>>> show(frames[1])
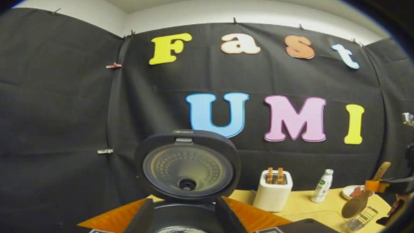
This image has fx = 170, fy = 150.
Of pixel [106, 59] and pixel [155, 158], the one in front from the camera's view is pixel [155, 158].
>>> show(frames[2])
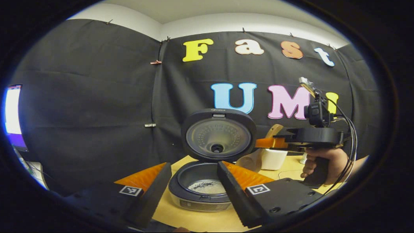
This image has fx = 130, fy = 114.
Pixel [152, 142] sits 115 cm from the camera.
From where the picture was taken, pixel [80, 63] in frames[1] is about 81 cm away.
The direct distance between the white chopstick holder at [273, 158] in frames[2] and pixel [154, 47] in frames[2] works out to 148 cm.
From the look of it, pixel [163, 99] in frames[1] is 99 cm from the camera.
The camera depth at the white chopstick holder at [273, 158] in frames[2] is 55 cm.
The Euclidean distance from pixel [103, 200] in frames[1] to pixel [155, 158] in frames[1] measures 102 cm.
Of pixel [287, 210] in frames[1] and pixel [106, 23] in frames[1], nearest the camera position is pixel [287, 210] in frames[1].
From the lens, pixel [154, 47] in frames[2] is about 105 cm away.
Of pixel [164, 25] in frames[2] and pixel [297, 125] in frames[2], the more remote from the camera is pixel [164, 25] in frames[2].
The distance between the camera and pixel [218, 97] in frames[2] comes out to 93 cm.
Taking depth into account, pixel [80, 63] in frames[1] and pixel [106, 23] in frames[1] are 58 cm apart.
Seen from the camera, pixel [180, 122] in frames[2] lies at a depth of 108 cm.
